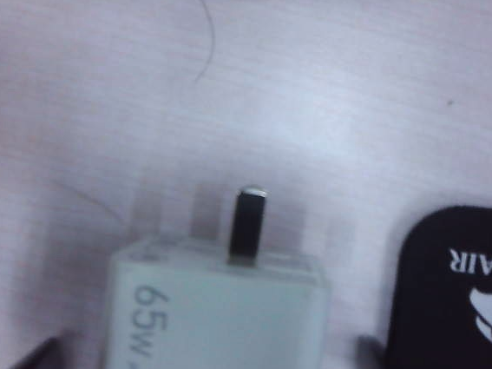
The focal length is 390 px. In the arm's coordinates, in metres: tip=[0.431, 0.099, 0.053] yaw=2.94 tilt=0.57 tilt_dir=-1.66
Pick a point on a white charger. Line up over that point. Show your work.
White charger: pixel (207, 323)
Where the gripper would land: (211, 343)
Error right in the picture ≈ 0.002 m
Error up in the picture ≈ 0.011 m
Picture right, in the arm's axes = (cos(yaw), sin(yaw)) = (cos(2.94), sin(2.94)) = (-0.980, 0.200)
Picture up, in the arm's axes = (-sin(yaw), cos(yaw)) = (-0.200, -0.980)
Move = error right × picture right + error up × picture up = 0.002 × (-0.980, 0.200) + 0.011 × (-0.200, -0.980) = (-0.004, -0.010) m
Target = tip + move = (0.431, 0.099) + (-0.004, -0.010) = (0.427, 0.089) m
Length of the move = √((-0.004)² + (-0.010)²) = 0.011 m
Lined up already (within 0.02 m)? 0.011 < 0.02, so yes
